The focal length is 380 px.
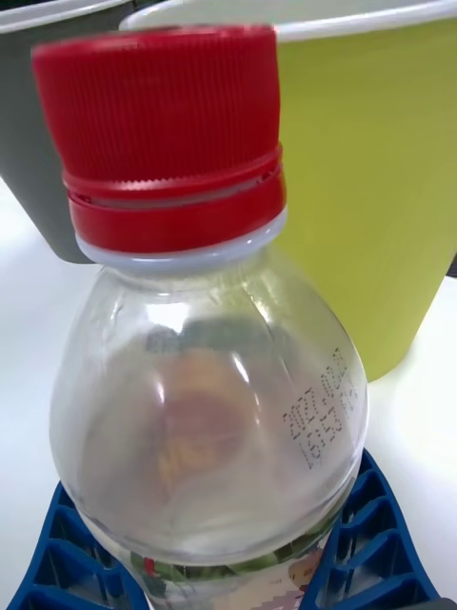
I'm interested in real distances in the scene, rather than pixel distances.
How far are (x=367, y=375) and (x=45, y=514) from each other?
0.796 feet

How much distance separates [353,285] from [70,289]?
1.083ft

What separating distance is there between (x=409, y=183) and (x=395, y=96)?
0.04 m

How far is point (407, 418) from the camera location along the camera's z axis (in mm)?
255

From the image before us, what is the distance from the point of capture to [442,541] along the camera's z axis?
0.664ft

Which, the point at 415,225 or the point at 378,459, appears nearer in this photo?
the point at 415,225

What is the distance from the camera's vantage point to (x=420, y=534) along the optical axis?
0.21 m

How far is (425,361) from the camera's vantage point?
0.28 meters

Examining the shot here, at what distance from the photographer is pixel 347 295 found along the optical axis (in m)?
0.20

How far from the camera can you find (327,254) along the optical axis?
0.593ft

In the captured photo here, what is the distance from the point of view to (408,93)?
0.12 metres

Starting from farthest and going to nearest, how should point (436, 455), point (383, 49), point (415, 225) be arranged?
1. point (436, 455)
2. point (415, 225)
3. point (383, 49)

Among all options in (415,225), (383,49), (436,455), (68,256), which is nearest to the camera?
(383,49)

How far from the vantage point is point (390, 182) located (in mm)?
152

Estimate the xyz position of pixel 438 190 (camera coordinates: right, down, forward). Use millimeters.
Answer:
(91, -50, 158)

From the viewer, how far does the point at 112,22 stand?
12.09 inches

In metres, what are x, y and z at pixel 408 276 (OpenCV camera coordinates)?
(0.099, -0.017, 0.201)

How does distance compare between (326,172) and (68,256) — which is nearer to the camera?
(326,172)

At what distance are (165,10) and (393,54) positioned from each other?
168 millimetres

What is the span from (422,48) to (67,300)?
0.38 meters

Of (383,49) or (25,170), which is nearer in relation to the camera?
(383,49)

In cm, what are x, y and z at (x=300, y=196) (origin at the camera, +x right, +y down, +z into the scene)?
(3.2, -4.7, 15.8)

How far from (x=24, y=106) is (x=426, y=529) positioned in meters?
0.42
